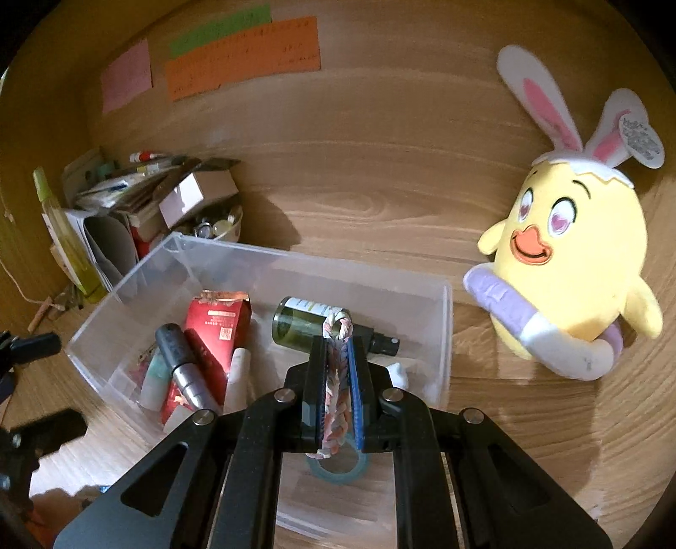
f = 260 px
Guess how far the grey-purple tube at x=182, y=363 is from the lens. Roughly 16.7 cm from the viewpoint.
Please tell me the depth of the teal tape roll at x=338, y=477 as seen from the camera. Roughly 12.4 cm from the viewpoint.
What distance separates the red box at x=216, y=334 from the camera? Approximately 19.9 cm.
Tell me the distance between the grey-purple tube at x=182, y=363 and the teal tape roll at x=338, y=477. 13.7 cm
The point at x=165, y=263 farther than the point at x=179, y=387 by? Looks like 5.8 cm.
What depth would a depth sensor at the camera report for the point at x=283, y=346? About 21.7 cm.
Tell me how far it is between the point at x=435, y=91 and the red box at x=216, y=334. Looks like 29.2 cm.
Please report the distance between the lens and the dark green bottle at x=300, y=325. The camera is 18.7 cm from the dark green bottle at x=300, y=325.
